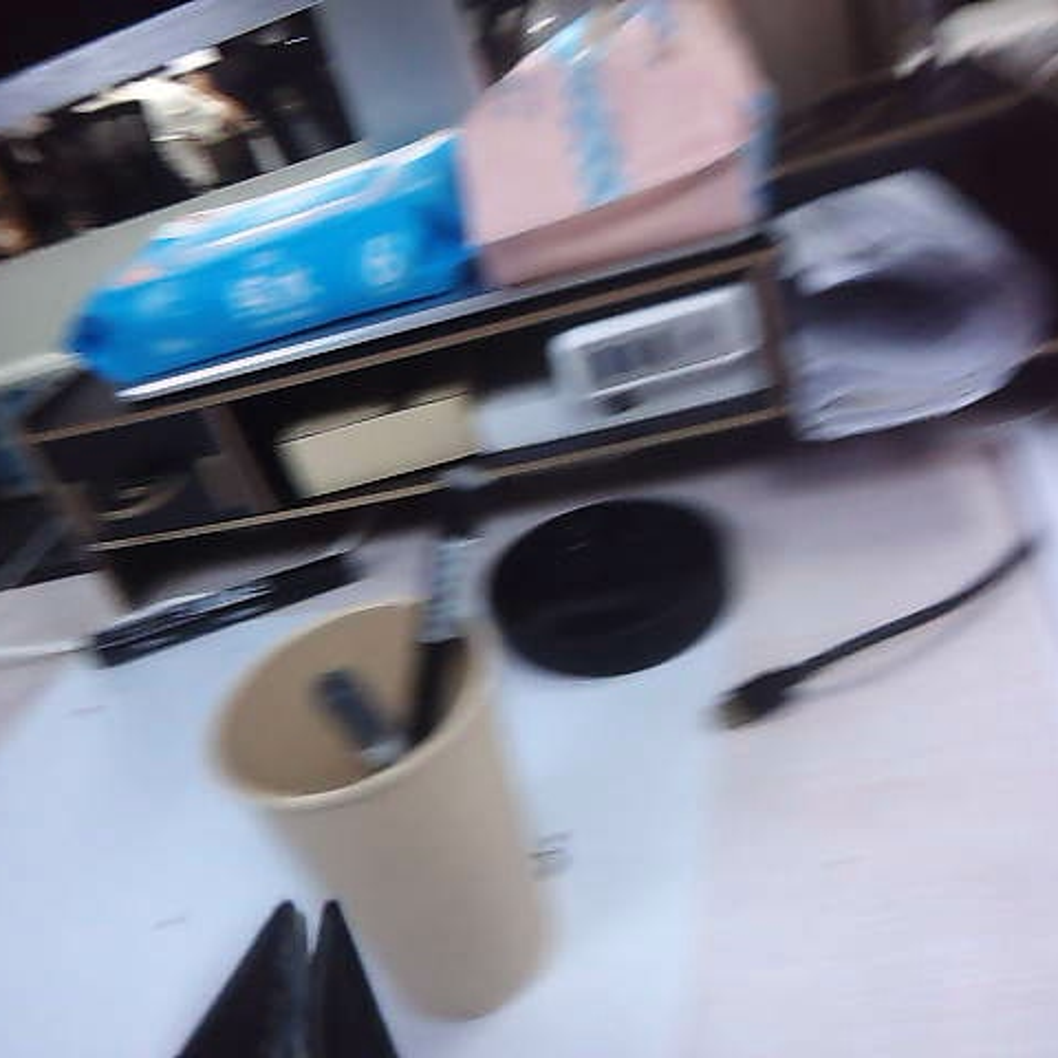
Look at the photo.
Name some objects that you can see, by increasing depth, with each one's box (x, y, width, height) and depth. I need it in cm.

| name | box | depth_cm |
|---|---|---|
| beige paper cup | [214, 604, 333, 414] | 22.3 |
| black usb cable | [719, 538, 319, 189] | 31.6 |
| pink tissue package | [461, 0, 313, 284] | 37.1 |
| black round lid | [492, 500, 235, 177] | 40.4 |
| white digital clock | [547, 284, 216, 137] | 41.5 |
| blue wipes package | [68, 134, 404, 252] | 41.9 |
| beige small box | [278, 386, 200, 110] | 46.6 |
| wooden desk shelf | [22, 236, 763, 357] | 48.2 |

